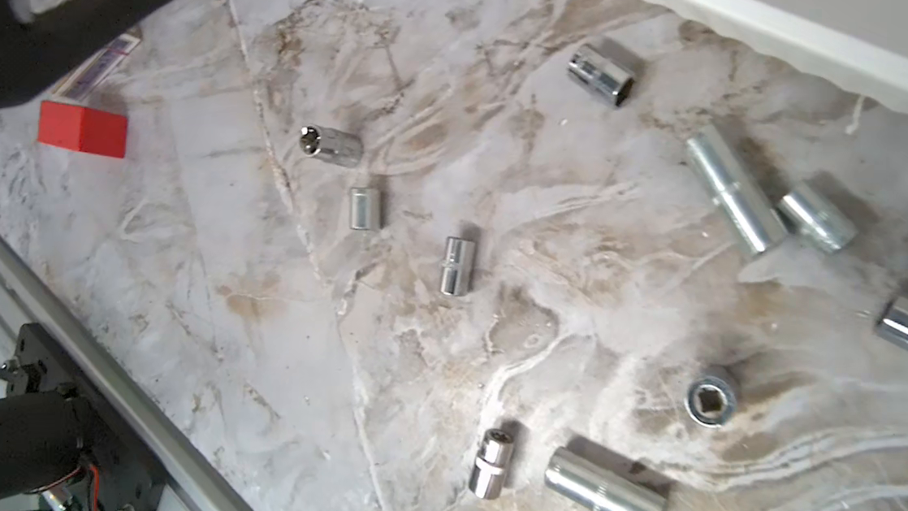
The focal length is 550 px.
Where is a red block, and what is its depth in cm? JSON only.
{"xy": [92, 131], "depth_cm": 37.6}
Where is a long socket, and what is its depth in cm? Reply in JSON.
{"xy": [607, 493], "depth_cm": 21.6}
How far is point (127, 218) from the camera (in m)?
0.391
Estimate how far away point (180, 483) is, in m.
0.359
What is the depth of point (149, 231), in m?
0.380
